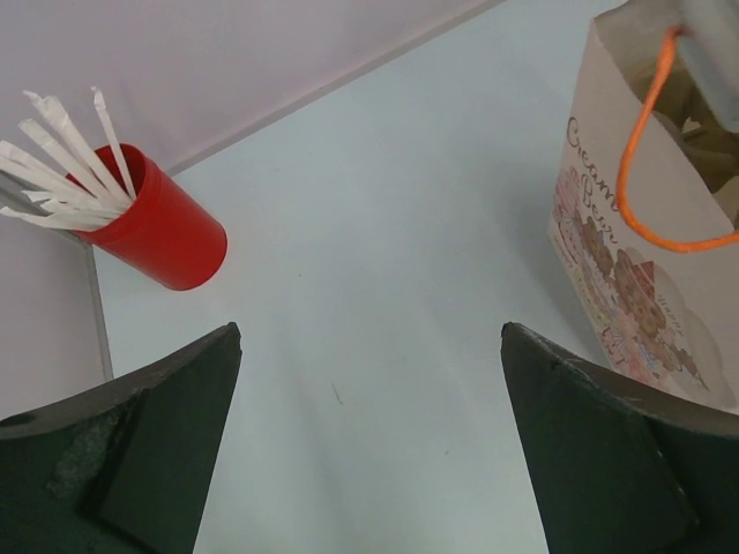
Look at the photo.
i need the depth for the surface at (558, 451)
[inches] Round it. 4 in.
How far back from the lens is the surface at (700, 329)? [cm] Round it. 24 cm.
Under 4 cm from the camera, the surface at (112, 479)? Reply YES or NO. NO.
